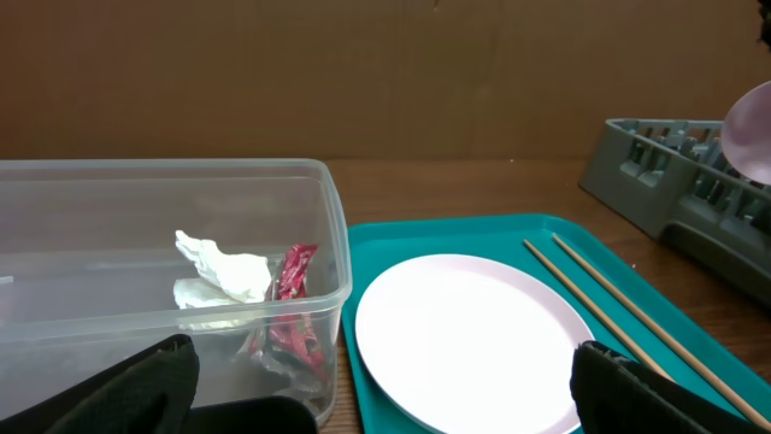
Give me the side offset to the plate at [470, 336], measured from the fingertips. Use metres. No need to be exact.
right by 0.07 metres
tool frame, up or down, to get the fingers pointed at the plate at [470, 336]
down
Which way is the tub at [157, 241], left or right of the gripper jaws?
left
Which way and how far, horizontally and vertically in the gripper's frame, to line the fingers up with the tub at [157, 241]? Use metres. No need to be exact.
left by 0.20 metres, down by 0.10 metres
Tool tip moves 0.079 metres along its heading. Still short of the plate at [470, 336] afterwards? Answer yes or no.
yes
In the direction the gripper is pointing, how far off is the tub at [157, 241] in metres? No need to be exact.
approx. 0.23 metres
